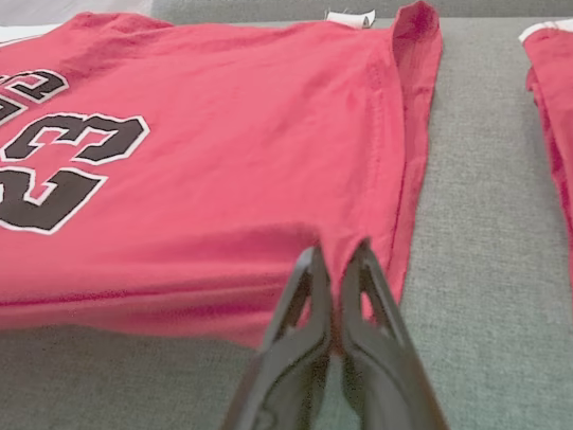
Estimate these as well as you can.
Q: how far away is the point at (x=281, y=198) from the camera in this shot
A: About 217 mm.
Q: What's the distance to the point at (x=107, y=346) from the camera position?
A: 196 mm, roughly.
Q: What depth would a depth sensor at the camera report for the point at (x=478, y=391)?
A: The camera is 161 mm from the point at (x=478, y=391).
Q: dist the point at (x=128, y=61) to the point at (x=94, y=1)?
A: approx 1370 mm
Q: Estimate the camera's range to the point at (x=363, y=1).
A: About 520 mm from the camera.
Q: Which one is closer to the lens, the point at (x=94, y=1) or the point at (x=128, y=61), in this image?
A: The closer one is the point at (x=128, y=61).
Q: At what distance from the camera does the point at (x=280, y=142) appear?
A: It's about 246 mm away.
